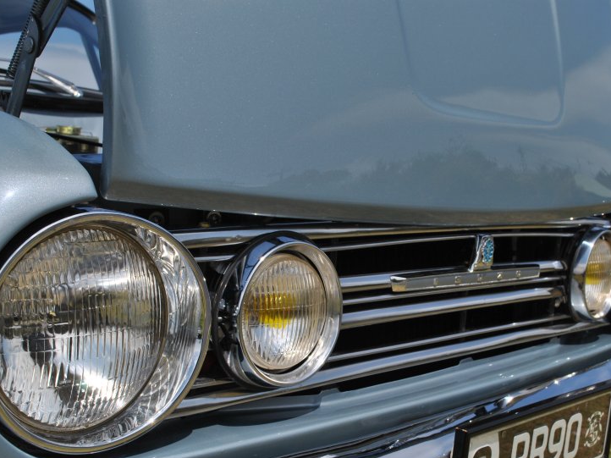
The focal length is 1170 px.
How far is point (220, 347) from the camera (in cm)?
126.3
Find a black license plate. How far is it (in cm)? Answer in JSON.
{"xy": [526, 455], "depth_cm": 147.2}
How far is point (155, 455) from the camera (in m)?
1.211
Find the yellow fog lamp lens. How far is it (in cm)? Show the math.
Location: (277, 311)
Opposite edges: (258, 386), (297, 237)
Span in the image = √((297 − 258)² + (386 − 237)²) = 154 px
Real span ≈ 17.2 cm
Distance from the camera = focal length × real span / span in the image = 1170 × 17.2 / 154 = 130.7 cm
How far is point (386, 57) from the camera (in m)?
1.411
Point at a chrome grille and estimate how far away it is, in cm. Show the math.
Location: (417, 311)
Opposite edges: (211, 351), (566, 277)
Span in the image = √((566 − 211)² + (351 − 277)²) = 363 px
Real span ≈ 47.7 cm
Distance from the camera = focal length × real span / span in the image = 1170 × 47.7 / 363 = 153.7 cm
